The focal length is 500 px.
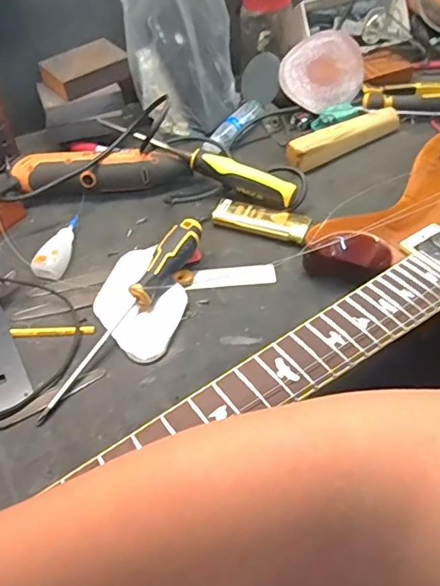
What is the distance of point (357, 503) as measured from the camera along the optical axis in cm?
22.7

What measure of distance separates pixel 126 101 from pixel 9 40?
0.550ft

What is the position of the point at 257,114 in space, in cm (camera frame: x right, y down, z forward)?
(5.3, -25.5, 73.1)

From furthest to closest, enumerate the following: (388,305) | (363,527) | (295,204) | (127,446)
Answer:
(295,204) > (388,305) > (127,446) > (363,527)

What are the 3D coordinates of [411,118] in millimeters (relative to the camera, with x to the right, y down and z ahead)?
(264, -240, 715)

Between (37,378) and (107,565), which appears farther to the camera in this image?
(37,378)

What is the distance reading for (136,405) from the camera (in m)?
0.439

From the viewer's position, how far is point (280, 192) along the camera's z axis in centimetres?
58.2

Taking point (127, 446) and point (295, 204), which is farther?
point (295, 204)

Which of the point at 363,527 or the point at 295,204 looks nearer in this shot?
the point at 363,527

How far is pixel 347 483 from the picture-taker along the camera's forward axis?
22.8 centimetres

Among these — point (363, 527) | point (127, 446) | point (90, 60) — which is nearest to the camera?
point (363, 527)

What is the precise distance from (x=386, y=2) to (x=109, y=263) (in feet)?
2.094

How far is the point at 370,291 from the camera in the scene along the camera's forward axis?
435 millimetres

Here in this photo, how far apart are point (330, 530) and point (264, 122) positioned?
1.979ft

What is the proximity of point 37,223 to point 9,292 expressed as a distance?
122 millimetres

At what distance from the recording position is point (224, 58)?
729mm

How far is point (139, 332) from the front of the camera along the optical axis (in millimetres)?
490

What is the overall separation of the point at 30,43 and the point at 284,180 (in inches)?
15.07

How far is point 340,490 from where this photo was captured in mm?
228

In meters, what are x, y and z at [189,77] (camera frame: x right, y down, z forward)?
(-0.042, -0.290, 0.689)

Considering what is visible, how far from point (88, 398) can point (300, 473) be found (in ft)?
0.863

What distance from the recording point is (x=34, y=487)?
1.275 ft
